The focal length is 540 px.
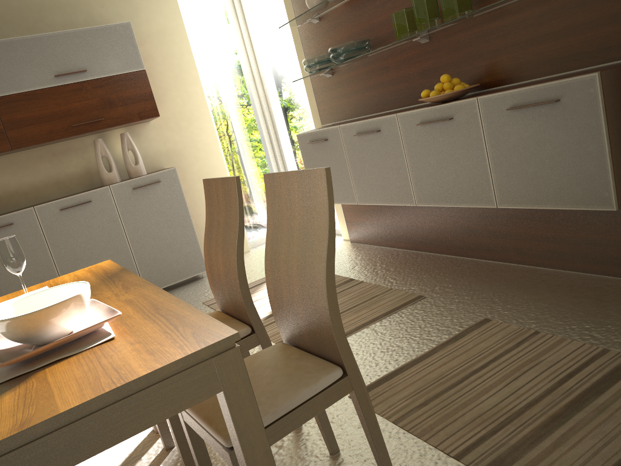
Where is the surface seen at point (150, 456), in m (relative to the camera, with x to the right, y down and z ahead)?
(-0.65, 0.91, 2.20)

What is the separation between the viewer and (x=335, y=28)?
394cm

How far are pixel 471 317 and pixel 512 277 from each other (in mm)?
520

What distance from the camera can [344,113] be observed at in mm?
4186

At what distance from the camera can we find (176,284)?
4868mm

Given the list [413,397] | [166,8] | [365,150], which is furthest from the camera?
[166,8]

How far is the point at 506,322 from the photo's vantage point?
2542 mm

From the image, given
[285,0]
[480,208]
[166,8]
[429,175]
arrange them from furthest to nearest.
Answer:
1. [166,8]
2. [285,0]
3. [480,208]
4. [429,175]

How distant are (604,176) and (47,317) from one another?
83.1 inches

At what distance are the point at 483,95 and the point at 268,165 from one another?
324cm

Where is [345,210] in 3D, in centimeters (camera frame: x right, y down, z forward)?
(30, -20, 463)

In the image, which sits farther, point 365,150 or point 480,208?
point 365,150

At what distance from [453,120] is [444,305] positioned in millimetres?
986

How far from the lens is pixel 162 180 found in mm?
4596

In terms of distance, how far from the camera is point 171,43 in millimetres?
4908

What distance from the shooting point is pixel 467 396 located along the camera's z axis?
2037mm

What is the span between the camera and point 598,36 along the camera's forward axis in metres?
2.40

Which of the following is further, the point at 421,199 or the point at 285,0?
the point at 285,0

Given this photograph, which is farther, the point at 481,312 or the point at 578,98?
the point at 481,312

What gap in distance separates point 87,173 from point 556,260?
3.72m

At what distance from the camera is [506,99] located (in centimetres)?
250

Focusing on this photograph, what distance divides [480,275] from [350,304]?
2.60ft

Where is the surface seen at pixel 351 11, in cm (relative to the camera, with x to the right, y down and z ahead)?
(28, -154, 373)
